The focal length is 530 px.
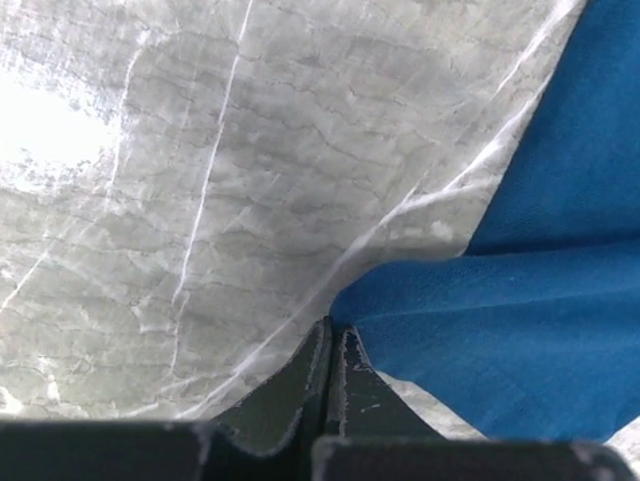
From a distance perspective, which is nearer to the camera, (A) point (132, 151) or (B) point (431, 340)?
(A) point (132, 151)

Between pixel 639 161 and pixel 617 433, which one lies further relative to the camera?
pixel 617 433

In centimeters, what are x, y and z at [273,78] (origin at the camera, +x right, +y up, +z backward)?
(-1.2, 4.1, -13.7)

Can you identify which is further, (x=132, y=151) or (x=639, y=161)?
(x=639, y=161)

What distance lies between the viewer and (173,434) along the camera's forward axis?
0.112 feet

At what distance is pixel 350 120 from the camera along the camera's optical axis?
145mm

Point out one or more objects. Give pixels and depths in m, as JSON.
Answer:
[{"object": "sleeve", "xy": [574, 336], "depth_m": 0.191}]

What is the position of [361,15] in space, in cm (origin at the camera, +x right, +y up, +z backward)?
(1.1, 5.7, -13.5)

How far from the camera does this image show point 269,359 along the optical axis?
0.171m

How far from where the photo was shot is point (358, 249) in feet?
0.532

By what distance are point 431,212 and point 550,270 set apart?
5.0 centimetres

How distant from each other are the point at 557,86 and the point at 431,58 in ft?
0.138

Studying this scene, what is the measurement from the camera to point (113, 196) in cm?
14.0

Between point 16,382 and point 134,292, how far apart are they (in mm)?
44

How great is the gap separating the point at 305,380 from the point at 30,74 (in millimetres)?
93

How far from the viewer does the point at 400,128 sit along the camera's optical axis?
0.149m

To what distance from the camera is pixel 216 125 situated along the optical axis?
0.454 ft

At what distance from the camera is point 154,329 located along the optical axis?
0.518ft
